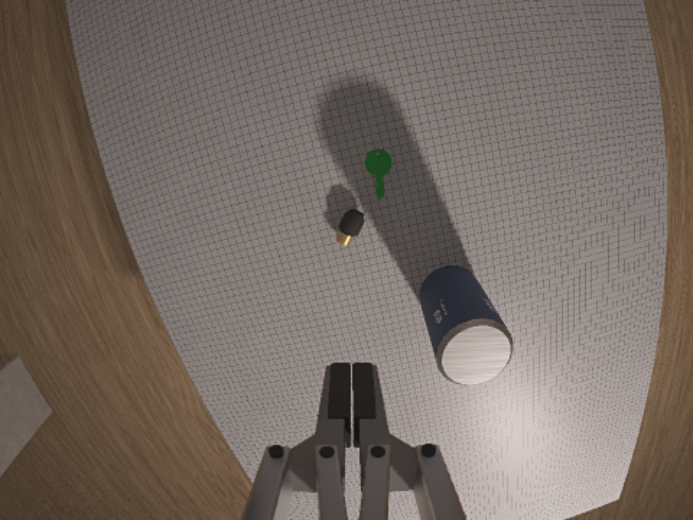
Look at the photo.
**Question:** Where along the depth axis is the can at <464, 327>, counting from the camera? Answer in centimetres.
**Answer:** 30.2 centimetres

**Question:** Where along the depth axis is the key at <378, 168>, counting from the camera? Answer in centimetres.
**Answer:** 37.7 centimetres

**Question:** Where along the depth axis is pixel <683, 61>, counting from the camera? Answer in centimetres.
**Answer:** 101.3 centimetres

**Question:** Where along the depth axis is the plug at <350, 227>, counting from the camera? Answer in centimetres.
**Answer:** 38.1 centimetres

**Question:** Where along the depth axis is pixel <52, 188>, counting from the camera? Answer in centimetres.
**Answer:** 128.6 centimetres

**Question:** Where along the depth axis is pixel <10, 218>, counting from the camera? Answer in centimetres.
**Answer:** 133.6 centimetres

